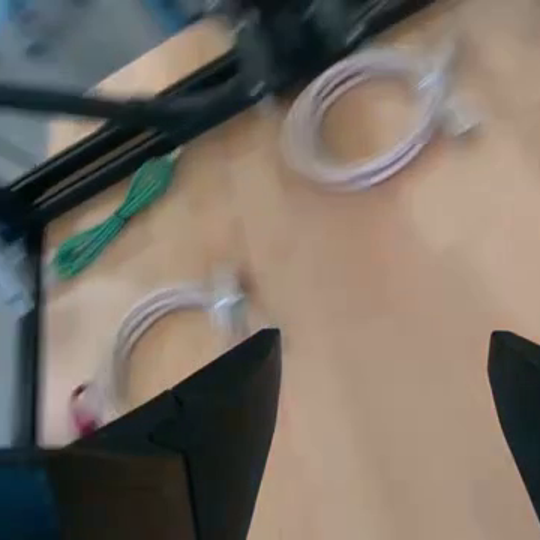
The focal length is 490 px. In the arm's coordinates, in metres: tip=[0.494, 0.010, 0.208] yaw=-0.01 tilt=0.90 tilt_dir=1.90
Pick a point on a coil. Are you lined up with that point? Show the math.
Coil: pixel (369, 114)
Where the gripper would land if lowered vertically: (500, 451)
Gap right in the picture ≈ -0.073 m
Gap up in the picture ≈ 0.286 m
Picture right, in the arm's axes = (cos(yaw), sin(yaw)) = (cos(-0.01), sin(-0.01)) = (1.000, -0.010)
Picture up, in the arm's axes = (-sin(yaw), cos(yaw)) = (0.010, 1.000)
Move = gap right · picture right + gap up · picture up = -0.073 · (1.000, -0.010) + 0.286 · (0.010, 1.000) = (-0.070, 0.287) m
Target = tip + move = (0.494, 0.010) + (-0.070, 0.287) = (0.424, 0.297) m
Distance to move = √((-0.070)² + 0.287²) = 0.295 m
Lined up (within 0.02 m)? 0.295 ≥ 0.02, so no
